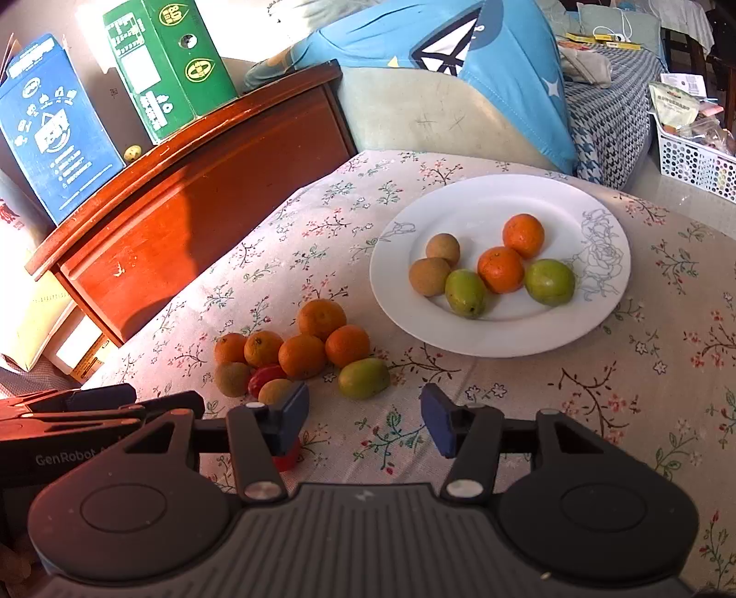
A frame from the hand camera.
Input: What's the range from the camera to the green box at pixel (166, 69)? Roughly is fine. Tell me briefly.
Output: Around 264mm.
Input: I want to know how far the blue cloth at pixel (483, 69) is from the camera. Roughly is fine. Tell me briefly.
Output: Maybe 264mm.
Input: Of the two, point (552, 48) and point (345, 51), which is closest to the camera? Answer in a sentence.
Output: I'd say point (552, 48).
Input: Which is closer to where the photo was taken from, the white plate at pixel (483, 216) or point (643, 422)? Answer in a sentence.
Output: The closer one is point (643, 422).
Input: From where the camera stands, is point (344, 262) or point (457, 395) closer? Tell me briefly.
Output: Point (457, 395), by the look of it.
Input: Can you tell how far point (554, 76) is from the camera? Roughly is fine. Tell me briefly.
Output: 237mm.
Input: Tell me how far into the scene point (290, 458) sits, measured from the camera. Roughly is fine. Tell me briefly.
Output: Looks like 183mm.
